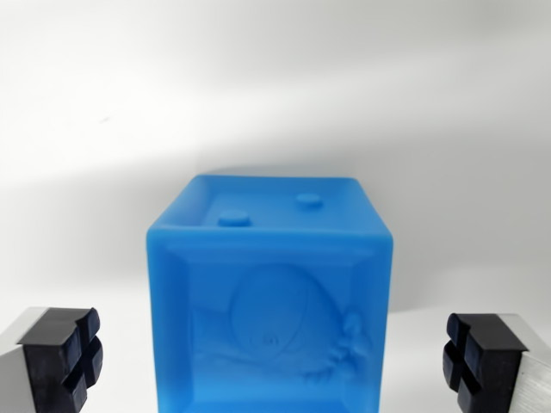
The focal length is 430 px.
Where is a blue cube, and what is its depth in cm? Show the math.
Pixel: (270, 267)
Opposite edges: (151, 294), (387, 294)
Apparent span = 387 - 151 = 236 px
Physical span ~ 5.2 cm
Depth = focal length * physical span / apparent span = 430 * 5.2 / 236 = 9.5 cm
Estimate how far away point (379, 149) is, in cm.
13.7
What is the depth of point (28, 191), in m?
0.14
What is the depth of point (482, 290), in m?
0.15
